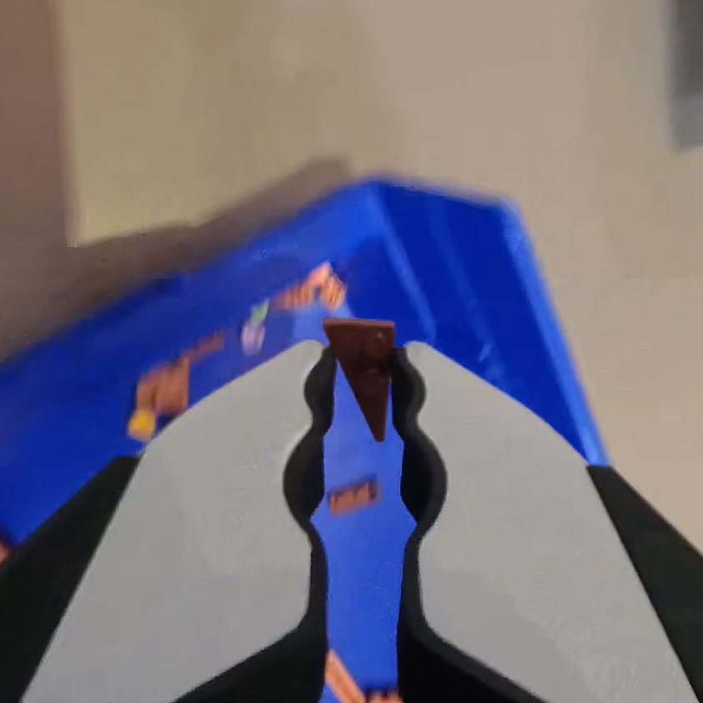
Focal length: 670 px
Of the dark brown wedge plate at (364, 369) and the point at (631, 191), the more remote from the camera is the point at (631, 191).
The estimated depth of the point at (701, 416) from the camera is 0.34 metres.
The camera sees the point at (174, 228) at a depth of 0.23 metres.
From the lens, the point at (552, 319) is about 0.17 metres away.
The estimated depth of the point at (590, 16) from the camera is 0.28 metres.
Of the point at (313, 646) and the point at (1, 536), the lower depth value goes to the point at (313, 646).
